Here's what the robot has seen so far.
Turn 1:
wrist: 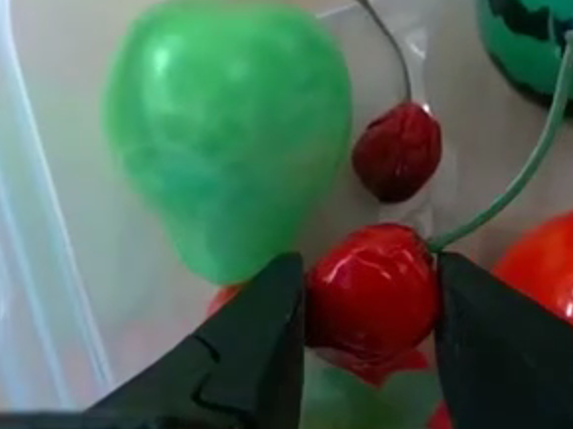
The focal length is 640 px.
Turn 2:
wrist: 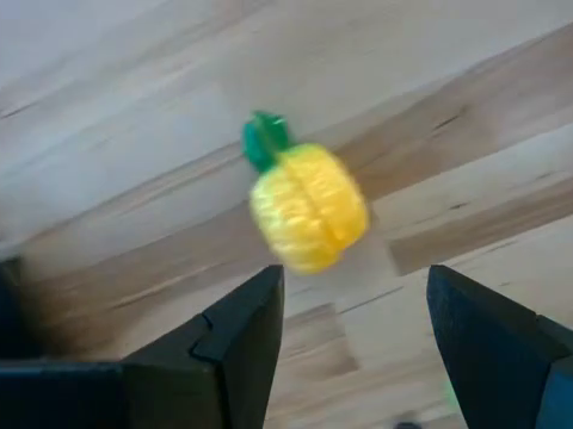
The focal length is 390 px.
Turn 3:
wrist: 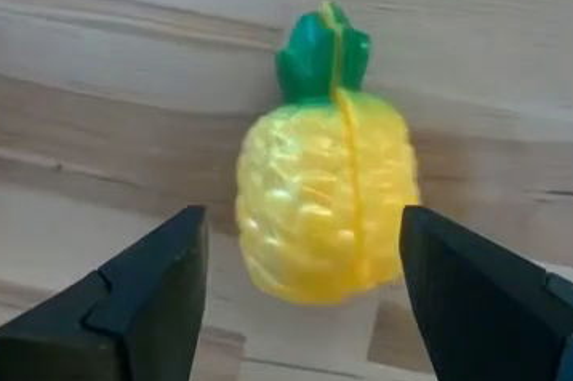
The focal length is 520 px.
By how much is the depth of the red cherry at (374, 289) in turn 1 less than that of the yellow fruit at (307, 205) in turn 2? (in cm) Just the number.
6.8
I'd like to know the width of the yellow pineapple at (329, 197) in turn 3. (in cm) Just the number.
4.5
